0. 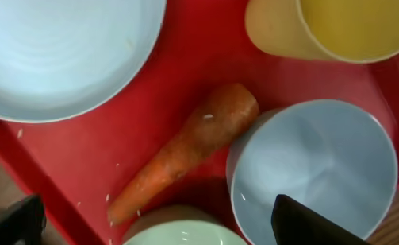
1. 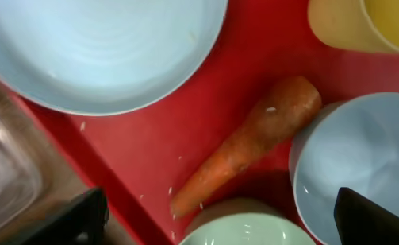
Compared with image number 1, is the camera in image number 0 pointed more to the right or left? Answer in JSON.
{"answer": "right"}
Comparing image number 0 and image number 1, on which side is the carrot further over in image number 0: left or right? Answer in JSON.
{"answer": "left"}
